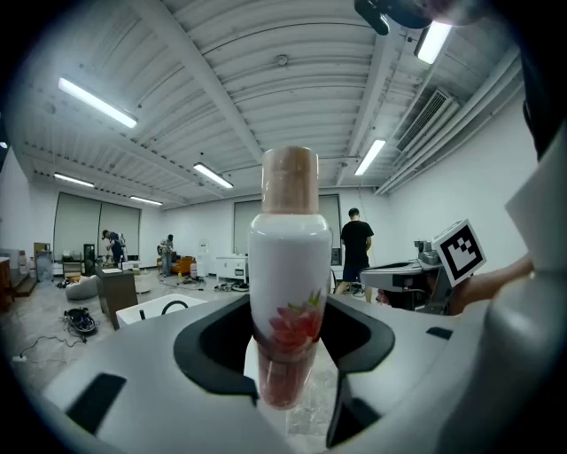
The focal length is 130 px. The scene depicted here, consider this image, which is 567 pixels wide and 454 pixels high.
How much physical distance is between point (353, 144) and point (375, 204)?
7.819 ft

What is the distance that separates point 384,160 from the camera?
245.5 centimetres

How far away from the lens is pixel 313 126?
1761 millimetres

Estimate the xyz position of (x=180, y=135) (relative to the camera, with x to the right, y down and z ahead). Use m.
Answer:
(-1.689, -1.511, 1.586)

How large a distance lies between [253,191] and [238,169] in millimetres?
1364

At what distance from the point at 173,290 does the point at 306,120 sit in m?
4.445

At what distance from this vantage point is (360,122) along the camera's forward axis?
1.442m

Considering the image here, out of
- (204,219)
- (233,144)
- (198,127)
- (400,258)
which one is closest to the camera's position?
(198,127)

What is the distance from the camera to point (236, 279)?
3.754 metres

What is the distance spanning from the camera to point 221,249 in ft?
13.853

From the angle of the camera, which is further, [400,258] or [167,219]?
[167,219]

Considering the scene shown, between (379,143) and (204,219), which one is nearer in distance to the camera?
(379,143)

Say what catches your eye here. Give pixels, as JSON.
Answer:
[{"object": "bottle", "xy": [289, 275]}]

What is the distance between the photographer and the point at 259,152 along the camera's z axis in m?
2.263

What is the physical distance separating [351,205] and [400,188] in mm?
1520

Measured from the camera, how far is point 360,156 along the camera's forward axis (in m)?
2.239

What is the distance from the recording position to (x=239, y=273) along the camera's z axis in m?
3.579

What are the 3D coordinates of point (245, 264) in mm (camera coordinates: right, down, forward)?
(-1073, 1025, 3590)
